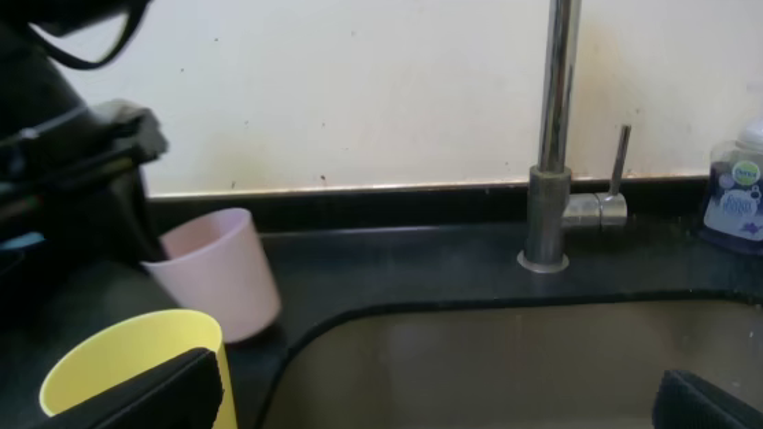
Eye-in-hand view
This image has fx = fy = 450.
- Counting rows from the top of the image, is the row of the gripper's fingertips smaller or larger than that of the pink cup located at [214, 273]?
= larger
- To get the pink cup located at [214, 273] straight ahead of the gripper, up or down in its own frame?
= down
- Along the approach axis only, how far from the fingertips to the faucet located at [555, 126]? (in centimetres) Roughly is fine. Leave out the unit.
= 28
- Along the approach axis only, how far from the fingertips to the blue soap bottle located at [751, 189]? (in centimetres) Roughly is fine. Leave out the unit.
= 30
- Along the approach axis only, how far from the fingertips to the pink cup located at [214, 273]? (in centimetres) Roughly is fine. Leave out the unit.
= 17
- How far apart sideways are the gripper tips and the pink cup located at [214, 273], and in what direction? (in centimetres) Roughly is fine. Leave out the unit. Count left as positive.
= 15
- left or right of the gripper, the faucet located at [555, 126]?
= right
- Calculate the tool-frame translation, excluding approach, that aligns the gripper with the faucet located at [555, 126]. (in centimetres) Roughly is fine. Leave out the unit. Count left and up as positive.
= -9, -3
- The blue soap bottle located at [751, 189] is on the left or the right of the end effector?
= right
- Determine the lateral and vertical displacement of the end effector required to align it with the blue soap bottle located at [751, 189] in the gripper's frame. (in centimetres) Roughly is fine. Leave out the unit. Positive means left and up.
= -27, -9
